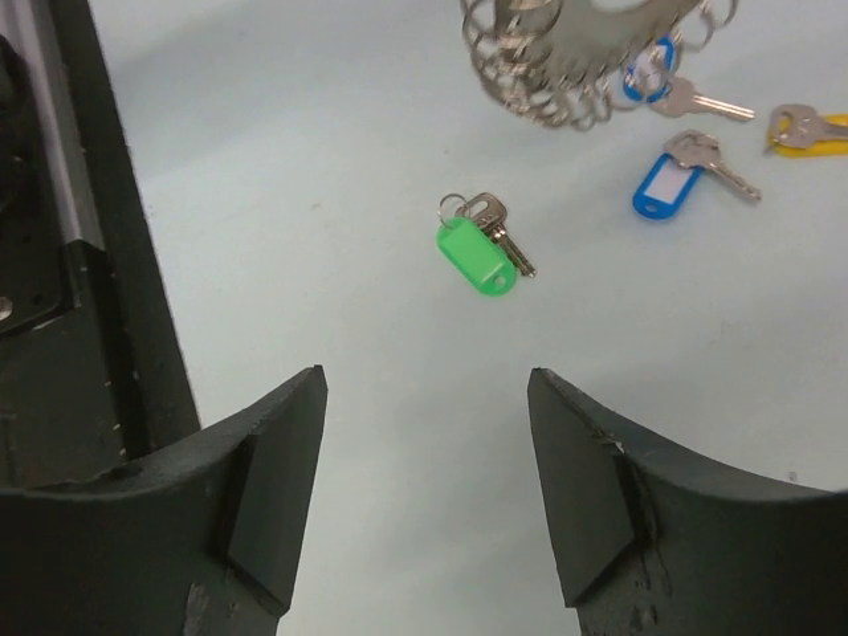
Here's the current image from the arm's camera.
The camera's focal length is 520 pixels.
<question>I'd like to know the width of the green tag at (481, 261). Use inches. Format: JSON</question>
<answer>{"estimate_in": 0.8}</answer>
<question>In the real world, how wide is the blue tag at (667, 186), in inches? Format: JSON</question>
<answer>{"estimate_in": 0.8}</answer>
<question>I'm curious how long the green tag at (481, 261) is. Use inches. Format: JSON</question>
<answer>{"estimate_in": 1.9}</answer>
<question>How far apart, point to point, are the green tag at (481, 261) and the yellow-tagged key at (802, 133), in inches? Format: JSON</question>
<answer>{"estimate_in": 6.8}</answer>
